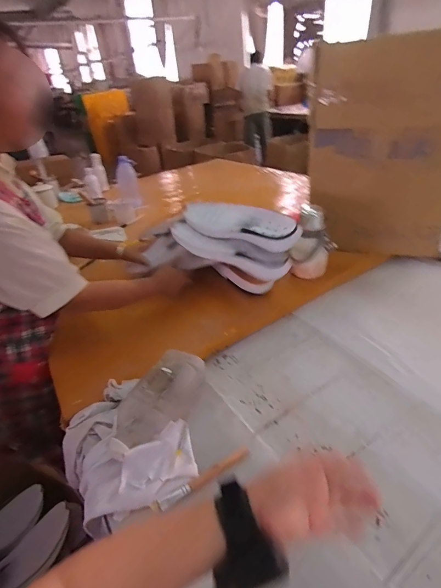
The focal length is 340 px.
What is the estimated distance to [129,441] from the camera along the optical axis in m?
0.56

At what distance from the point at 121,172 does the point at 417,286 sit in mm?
1438

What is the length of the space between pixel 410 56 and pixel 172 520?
3.123 ft

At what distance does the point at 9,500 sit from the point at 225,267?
845 mm

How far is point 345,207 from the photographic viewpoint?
92.9cm

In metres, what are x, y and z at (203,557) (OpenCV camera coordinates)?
(-0.019, 0.290, 0.372)

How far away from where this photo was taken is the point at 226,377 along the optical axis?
71.9 cm

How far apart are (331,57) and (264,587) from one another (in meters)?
0.95

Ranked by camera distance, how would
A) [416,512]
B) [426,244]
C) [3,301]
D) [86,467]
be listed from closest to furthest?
[416,512], [86,467], [3,301], [426,244]

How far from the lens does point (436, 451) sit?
0.56 metres

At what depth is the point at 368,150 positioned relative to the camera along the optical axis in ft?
2.78

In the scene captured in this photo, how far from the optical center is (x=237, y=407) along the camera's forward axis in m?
0.66

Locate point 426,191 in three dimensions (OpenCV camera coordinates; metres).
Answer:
(0.522, -0.261, 0.858)

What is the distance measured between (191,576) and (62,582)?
0.13 m

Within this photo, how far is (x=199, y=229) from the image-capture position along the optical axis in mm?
861

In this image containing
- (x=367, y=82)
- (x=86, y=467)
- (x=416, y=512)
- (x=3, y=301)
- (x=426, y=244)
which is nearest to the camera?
(x=416, y=512)

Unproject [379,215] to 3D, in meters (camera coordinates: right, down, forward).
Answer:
(0.431, -0.213, 0.918)

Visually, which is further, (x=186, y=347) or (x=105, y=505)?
(x=186, y=347)

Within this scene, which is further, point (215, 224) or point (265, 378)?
point (215, 224)

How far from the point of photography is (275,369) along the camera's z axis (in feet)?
2.38

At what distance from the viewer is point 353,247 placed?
976 mm

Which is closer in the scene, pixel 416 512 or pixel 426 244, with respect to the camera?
pixel 416 512

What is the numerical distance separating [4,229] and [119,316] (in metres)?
0.29
